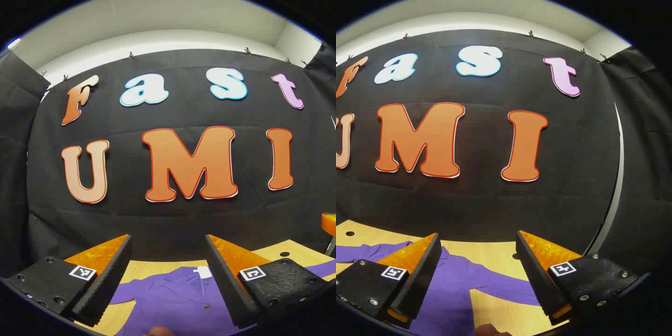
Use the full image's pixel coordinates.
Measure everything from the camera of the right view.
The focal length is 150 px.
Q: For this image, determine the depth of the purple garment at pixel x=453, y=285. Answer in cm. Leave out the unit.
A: 30.3
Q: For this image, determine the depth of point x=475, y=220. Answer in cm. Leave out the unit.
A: 59.7
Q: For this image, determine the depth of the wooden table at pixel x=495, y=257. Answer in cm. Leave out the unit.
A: 53.9
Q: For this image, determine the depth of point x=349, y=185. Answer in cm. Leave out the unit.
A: 40.9
